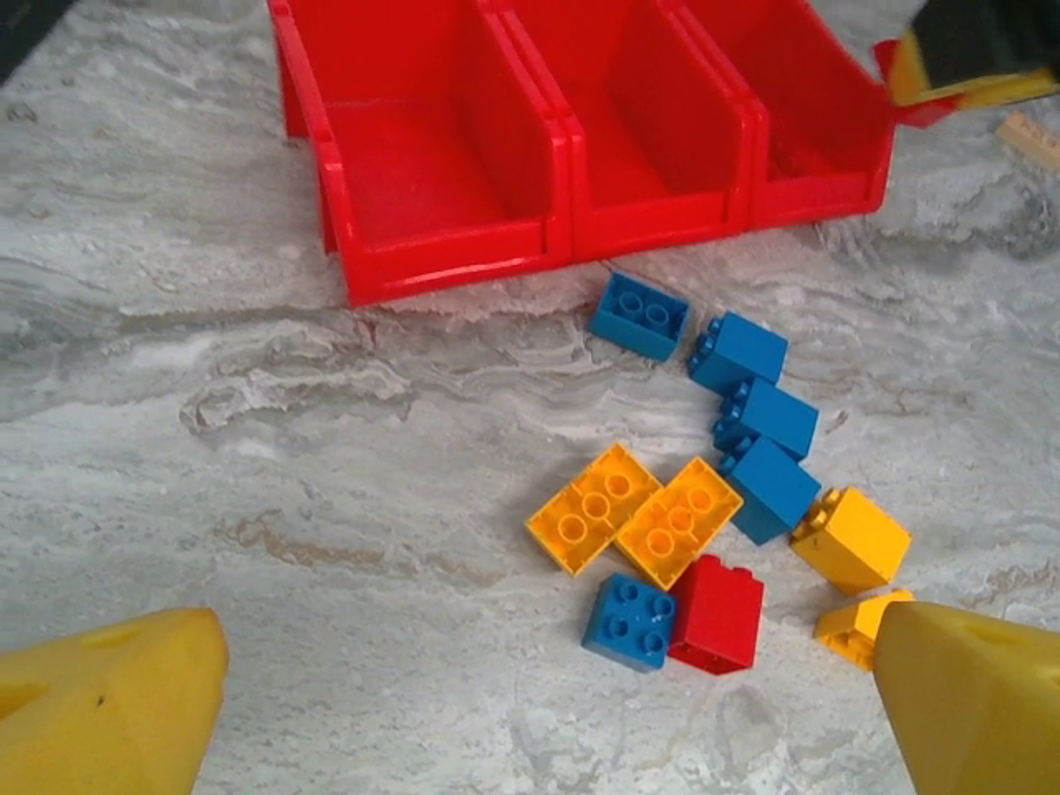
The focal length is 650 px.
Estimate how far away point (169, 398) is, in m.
0.296
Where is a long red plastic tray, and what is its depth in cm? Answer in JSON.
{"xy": [494, 139], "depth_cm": 37.6}
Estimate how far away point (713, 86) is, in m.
0.378
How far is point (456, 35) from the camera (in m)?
0.387
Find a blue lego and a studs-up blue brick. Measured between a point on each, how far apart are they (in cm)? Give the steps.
Blue lego: at (737, 351), depth: about 34.7 cm
Studs-up blue brick: at (635, 613), depth: about 28.0 cm
Offset across the image: about 13.4 cm
Depth offset = 34.7 - 28.0 = 6.7 cm
Straight-line distance = sqrt(offset across the image^2 + depth offset^2) = sqrt(13.4^2 + 6.7^2) = 15.0 cm
